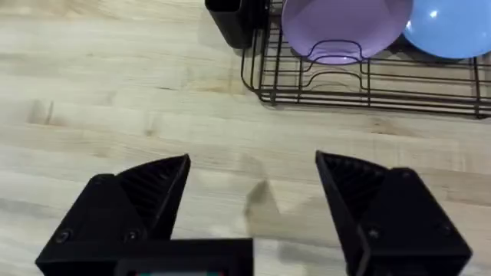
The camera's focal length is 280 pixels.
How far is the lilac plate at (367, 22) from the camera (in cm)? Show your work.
Real size: about 17.2 cm
Opposite edges: (283, 32), (401, 32)
Apparent size = 401 - 283 = 118 px
Distance from the camera = focal length * real size / apparent size = 280 * 17.2 / 118 = 40.8 cm
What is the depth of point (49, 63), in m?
0.549
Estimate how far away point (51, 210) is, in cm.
47.1
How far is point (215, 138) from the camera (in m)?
0.471
